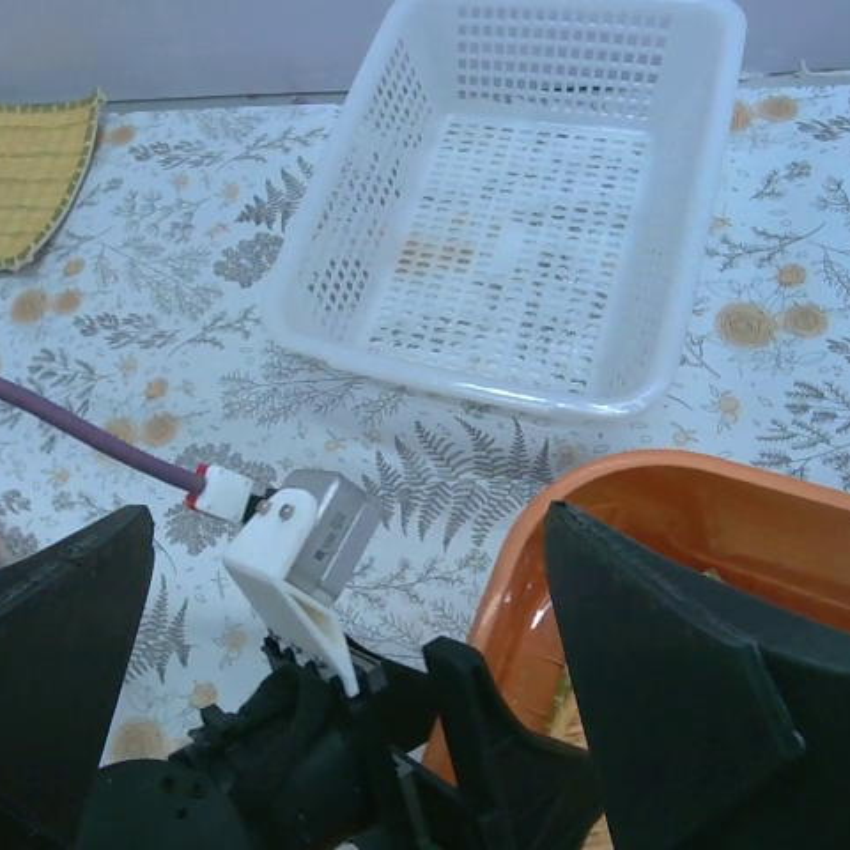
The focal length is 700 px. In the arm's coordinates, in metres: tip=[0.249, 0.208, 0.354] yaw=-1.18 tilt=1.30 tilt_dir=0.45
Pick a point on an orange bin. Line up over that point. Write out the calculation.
Orange bin: at (831, 556)
Spot straight below the gripper: (466, 672)
Offset right in the picture: about 0.184 m
Offset up in the picture: about 0.038 m
Picture right, in the arm's axes = (cos(yaw), sin(yaw)) = (cos(-1.18), sin(-1.18)) = (0.381, -0.925)
Picture up, in the arm's axes = (-sin(yaw), cos(yaw)) = (0.925, 0.381)
Move = offset right * picture right + offset up * picture up = 0.184 * (0.381, -0.925) + 0.038 * (0.925, 0.381) = (0.105, -0.156) m
New position = tip + move = (0.249, 0.208) + (0.105, -0.156) = (0.354, 0.052) m
Distance to move = sqrt(0.105^2 + (-0.156)^2) = 0.188 m
Lined up before moving (within 0.02 m)? 0.188 >= 0.02, so no
